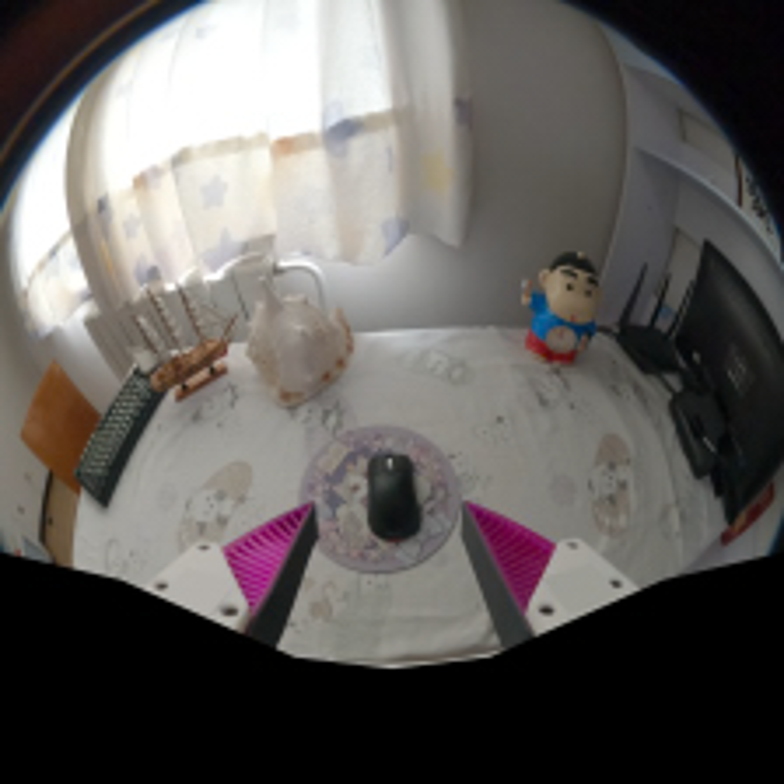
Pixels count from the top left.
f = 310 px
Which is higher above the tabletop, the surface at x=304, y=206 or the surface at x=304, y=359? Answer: The surface at x=304, y=206
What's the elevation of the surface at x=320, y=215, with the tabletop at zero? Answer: 8.4 inches
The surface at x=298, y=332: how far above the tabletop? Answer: 5.0 inches
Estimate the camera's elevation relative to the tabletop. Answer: 15.9 inches
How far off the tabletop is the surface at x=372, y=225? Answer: 7.7 inches
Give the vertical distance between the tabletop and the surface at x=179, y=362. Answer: 3.3 inches
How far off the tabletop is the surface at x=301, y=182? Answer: 11.7 inches
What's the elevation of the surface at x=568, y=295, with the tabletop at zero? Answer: 6.6 inches
